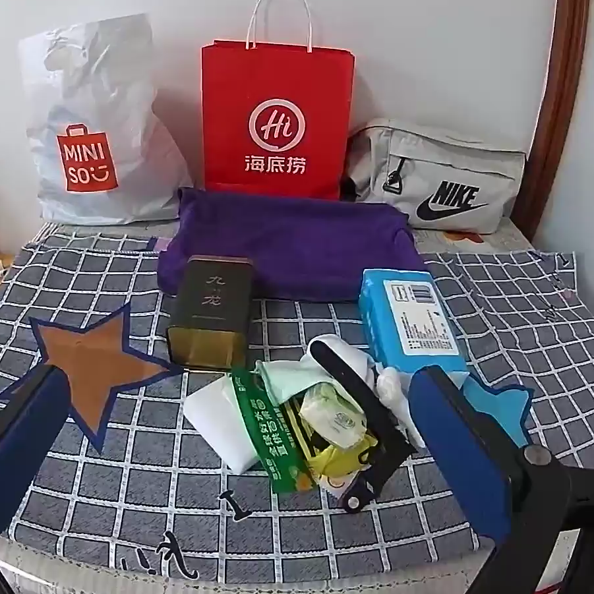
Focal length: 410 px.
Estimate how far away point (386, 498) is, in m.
0.293
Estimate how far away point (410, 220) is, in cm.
65.8
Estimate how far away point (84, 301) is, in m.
0.489
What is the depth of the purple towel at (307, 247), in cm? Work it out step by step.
True span ≈ 34.9 cm
Endpoints: (172, 240), (418, 254)
Span in the image = √((418 − 172)² + (254 − 240)²) = 246 px
Depth = focal length × true span ÷ span in the image = 410 × 34.9 ÷ 246 = 58.2 cm
